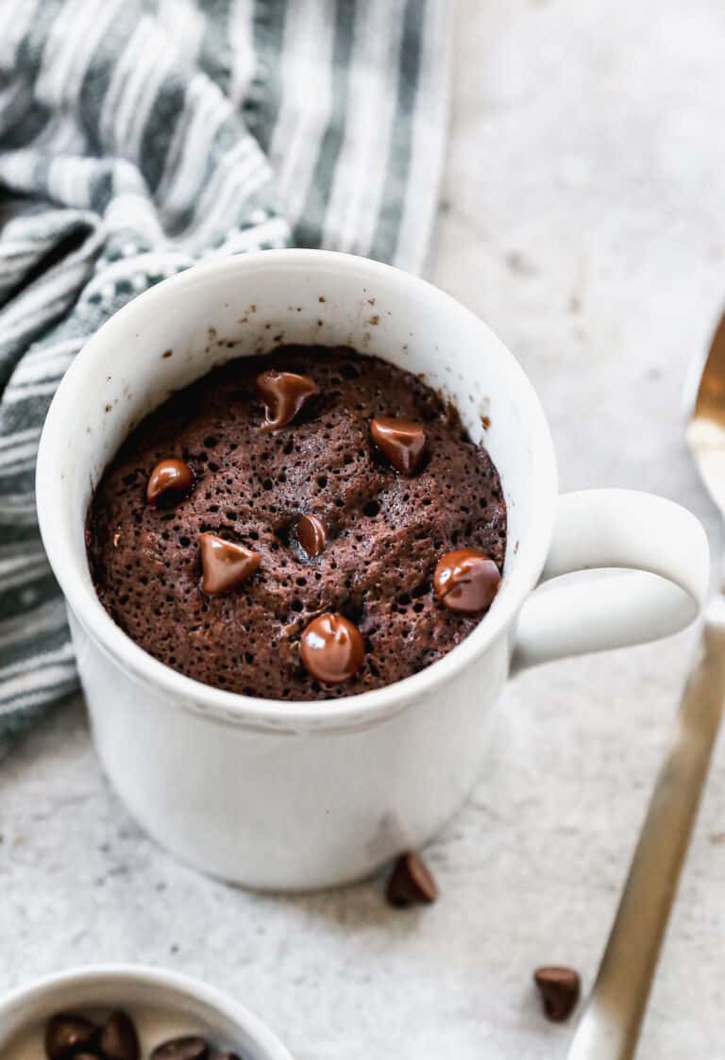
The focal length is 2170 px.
Edge to edge, the chocolate mug cake at pixel (300, 528) spans 70 millimeters.
From the image, the width of the chocolate chip at pixel (466, 580) is estimated at 11 millimeters.
From the image, the width of the mug rim at pixel (265, 706) is estimated at 82 millimeters.
Width-wise, the mug handle at pixel (615, 594) comes in at 28 millimeters.
